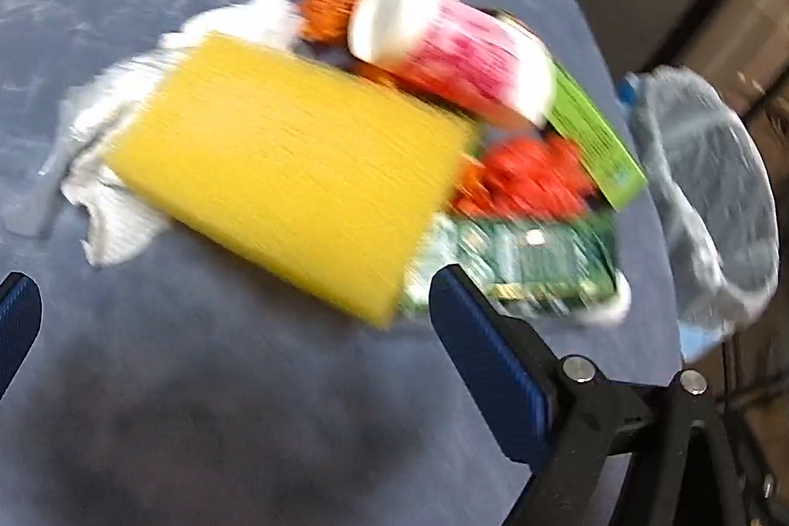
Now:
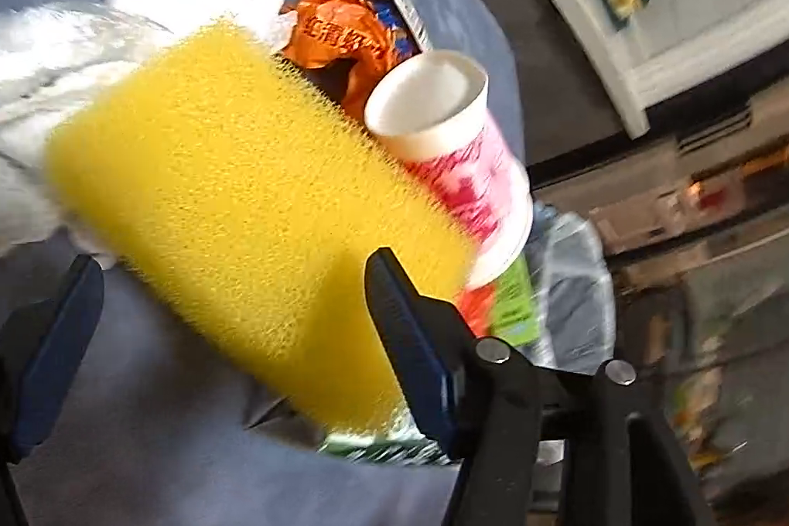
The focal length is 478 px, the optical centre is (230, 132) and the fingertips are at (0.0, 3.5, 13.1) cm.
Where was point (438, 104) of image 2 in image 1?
[391, 9]
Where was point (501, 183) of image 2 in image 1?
[478, 56]
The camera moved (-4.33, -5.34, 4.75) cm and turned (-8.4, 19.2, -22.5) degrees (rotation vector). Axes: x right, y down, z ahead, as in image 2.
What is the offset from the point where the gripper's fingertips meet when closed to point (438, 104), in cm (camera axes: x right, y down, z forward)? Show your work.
Match in image 1: (391, 9)
Lens distortion: small
With the camera's turn undone = (391, 9) rotated by (8.4, -19.2, 22.5) degrees = (278, -17)
Shift in x = 278 - 438 = -160 px
Pixels from centre = 278 - 230 = 48 px
Depth = (focal length * move right - pixels from centre * move ahead) / shift = (478 * (-4.33) - 48 * 4.75) / (-160) = (-2069.74 - 228) / (-160) = -2297.74 / (-160) = 14.4 cm
Right of the camera ~ 6.7 cm
Down from the camera ~ -0.9 cm
From the fingertips = (right, down, depth) - fingertips = (6.7, -0.9, 14.4) - (0.0, 3.5, 13.1) = (6.7, -4.4, 1.3) cm
Would closing now pinch that exact spot? no
